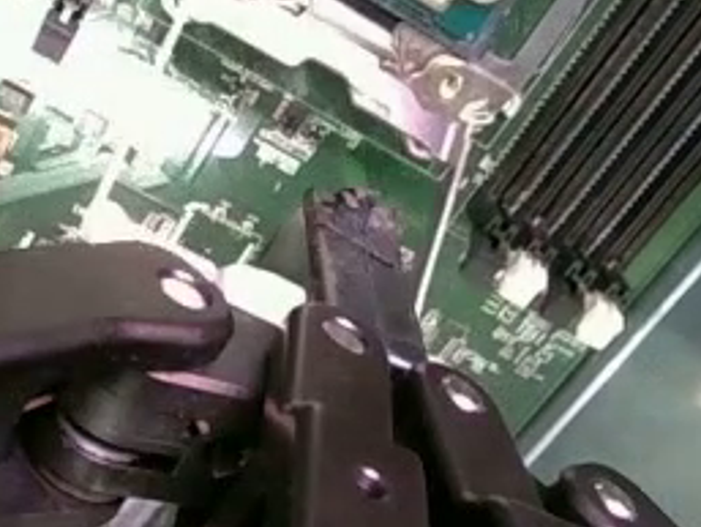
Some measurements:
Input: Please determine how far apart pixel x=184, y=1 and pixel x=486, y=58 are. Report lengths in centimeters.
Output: 6.1 centimeters
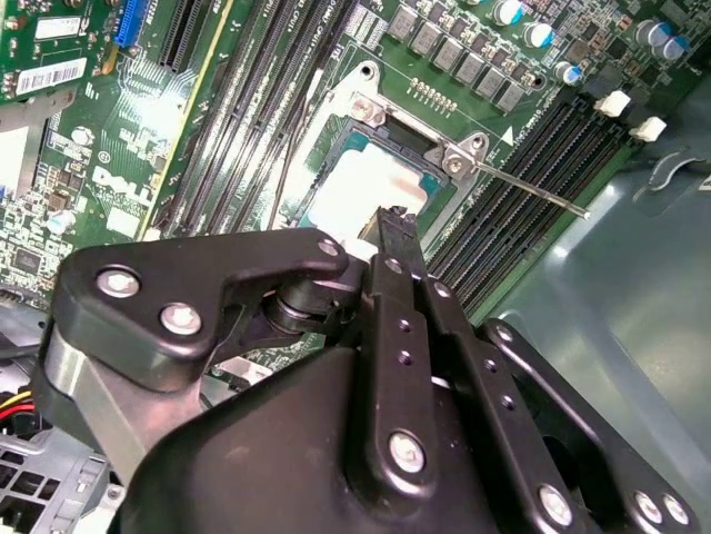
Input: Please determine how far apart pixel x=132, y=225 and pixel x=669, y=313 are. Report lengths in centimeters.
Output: 22.6 centimeters
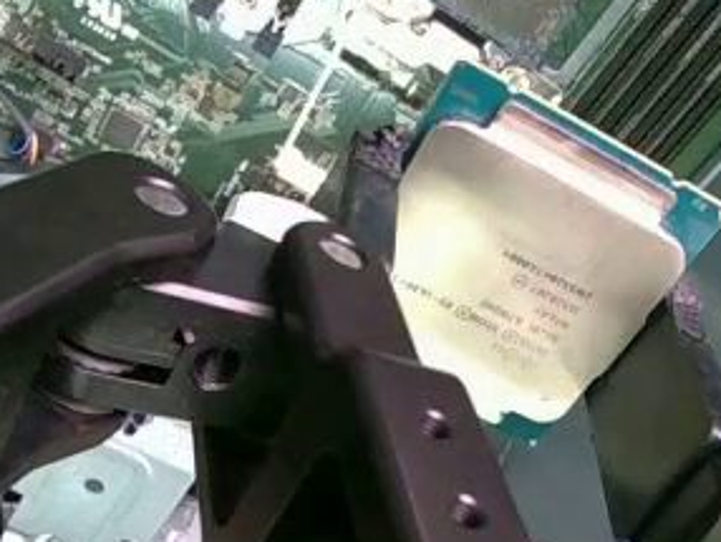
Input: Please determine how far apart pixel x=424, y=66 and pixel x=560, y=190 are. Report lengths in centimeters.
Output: 18.2 centimeters
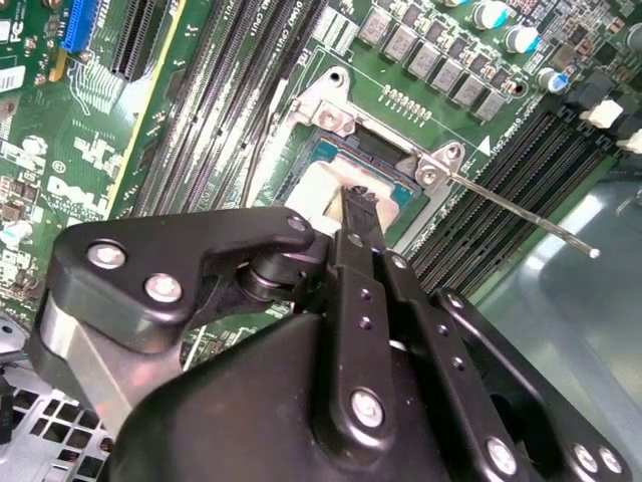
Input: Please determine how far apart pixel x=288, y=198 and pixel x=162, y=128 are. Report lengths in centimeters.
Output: 5.5 centimeters
